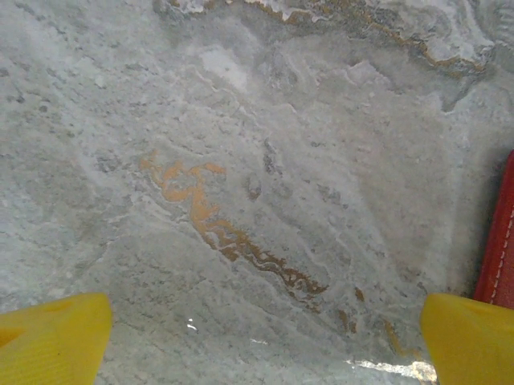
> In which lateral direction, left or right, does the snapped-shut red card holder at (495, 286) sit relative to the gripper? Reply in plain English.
Compared with the jaws, the snapped-shut red card holder is off to the right.
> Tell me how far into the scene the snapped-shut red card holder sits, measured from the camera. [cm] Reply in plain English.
The depth at the snapped-shut red card holder is 9.1 centimeters.
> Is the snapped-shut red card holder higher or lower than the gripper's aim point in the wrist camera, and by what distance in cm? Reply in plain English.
The vertical component of the snapped-shut red card holder's offset from the gripper axis, in the wrist image, is 0.8 centimeters up.
